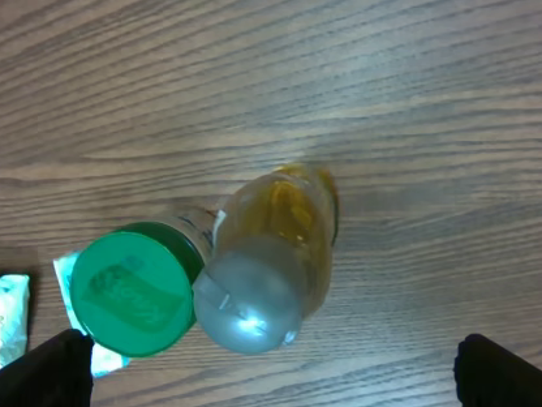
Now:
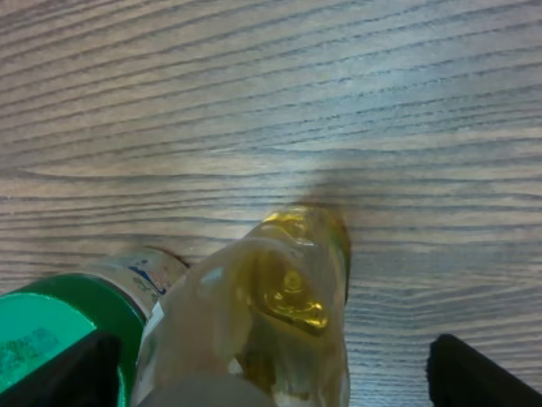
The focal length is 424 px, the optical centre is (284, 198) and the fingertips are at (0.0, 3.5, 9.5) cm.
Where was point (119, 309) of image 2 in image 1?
[180, 241]
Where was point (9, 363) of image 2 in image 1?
[110, 281]
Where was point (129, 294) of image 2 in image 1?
[183, 233]
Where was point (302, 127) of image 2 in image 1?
[295, 104]
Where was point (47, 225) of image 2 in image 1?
[104, 196]
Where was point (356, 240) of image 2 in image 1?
[341, 187]
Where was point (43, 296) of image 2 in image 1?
[130, 233]
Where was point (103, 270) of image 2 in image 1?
[161, 219]
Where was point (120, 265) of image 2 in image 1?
[172, 216]
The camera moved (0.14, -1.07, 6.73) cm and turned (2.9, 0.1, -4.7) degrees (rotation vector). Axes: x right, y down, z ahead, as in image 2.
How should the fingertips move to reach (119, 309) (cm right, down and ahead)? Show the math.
Same point in image 1: (180, 241)
Lens distortion: small
With the camera's turn undone = (180, 241) rotated by (-2.9, -0.1, 4.7) degrees = (175, 254)
Disparity in x = 175 - 119 = 56 px
Pixels from centre = 175 - 284 = -109 px
Depth = (focal length × move right - pixels from centre × move ahead) / disparity = (424 × 0.14 - (-109) × 6.73) / 56 = (59.36 - (-733.57)) / 56 = 792.93 / 56 = 14.2 cm
Right of the camera = (x - centre x) × depth / focal length = (119 - 284) × 14.2 / 424 = -5.5 cm
Down from the camera = (y - centre y) × depth / focal length = (309 - 198) × 14.2 / 424 = 3.7 cm
Offset = (right, down, depth) - fingertips = (-5.5, 3.7, 14.2) - (0.0, 3.5, 9.5) = (-5.5, 0.2, 4.7) cm
Would closing now pinch that exact spot? no
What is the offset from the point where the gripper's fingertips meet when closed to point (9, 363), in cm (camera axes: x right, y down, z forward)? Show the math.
Same point in image 1: (110, 281)
Lens distortion: small
With the camera's turn undone = (110, 281) rotated by (-2.9, -0.1, 4.7) degrees = (100, 289)
Disparity in x = 100 - 9 = 91 px
Pixels from centre = 100 - 284 = -184 px
Depth = (focal length × move right - pixels from centre × move ahead) / disparity = (424 × 0.14 - (-184) × 6.73) / 91 = (59.36 - (-1238.32)) / 91 = 1297.68 / 91 = 14.3 cm
Right of the camera = (x - centre x) × depth / focal length = (9 - 284) × 14.3 / 424 = -9.3 cm
Down from the camera = (y - centre y) × depth / focal length = (363 - 198) × 14.3 / 424 = 5.6 cm
Offset = (right, down, depth) - fingertips = (-9.3, 5.6, 14.3) - (0.0, 3.5, 9.5) = (-9.3, 2.1, 4.8) cm
Would closing now pinch that exact spot? no
